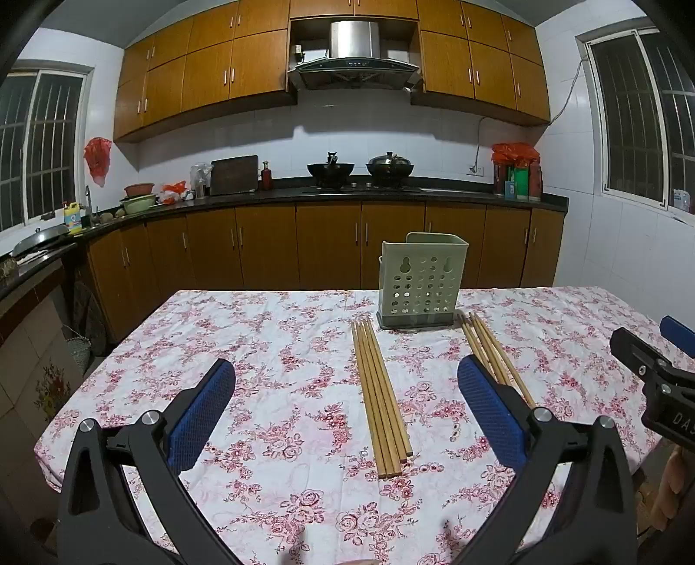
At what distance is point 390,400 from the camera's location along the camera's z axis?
283 millimetres

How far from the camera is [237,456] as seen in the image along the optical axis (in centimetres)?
20.3

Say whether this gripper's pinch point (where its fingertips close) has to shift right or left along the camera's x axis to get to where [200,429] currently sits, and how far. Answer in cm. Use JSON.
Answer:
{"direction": "left", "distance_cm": 5.3}

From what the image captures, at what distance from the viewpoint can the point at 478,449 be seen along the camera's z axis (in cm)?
20.7

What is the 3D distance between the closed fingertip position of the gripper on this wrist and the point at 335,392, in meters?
0.19

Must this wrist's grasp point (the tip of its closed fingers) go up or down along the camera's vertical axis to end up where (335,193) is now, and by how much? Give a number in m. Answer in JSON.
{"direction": "up", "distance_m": 0.545}

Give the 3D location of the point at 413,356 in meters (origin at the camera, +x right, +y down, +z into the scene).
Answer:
(0.093, 0.104, 0.359)

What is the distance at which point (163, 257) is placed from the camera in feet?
5.23

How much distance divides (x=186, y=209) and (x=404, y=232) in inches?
55.39

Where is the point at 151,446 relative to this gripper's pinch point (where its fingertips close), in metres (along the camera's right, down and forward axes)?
(-0.056, 0.013, -0.080)

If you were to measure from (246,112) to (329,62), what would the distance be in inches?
33.76

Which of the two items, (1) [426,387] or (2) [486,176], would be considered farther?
(2) [486,176]

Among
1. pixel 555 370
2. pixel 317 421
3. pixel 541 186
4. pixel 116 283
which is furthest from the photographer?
pixel 541 186

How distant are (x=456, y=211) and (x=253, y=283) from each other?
4.477 ft

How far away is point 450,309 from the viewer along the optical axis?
0.43 meters

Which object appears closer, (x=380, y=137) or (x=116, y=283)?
(x=116, y=283)

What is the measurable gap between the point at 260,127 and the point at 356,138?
0.78m

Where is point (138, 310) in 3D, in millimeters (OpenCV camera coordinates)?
(-1458, 201, 1451)

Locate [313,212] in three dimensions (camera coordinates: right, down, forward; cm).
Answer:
(-19.4, -40.5, 151.2)

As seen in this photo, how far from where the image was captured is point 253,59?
1278 millimetres

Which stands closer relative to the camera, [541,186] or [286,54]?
[286,54]

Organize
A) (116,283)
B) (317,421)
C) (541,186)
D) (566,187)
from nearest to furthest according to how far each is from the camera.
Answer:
(317,421) < (116,283) < (566,187) < (541,186)

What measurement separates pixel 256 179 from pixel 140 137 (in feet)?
4.29

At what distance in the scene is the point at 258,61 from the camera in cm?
128.7

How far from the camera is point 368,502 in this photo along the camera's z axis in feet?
0.55

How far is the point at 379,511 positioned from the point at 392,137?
216.5cm

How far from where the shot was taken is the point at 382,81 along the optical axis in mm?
1555
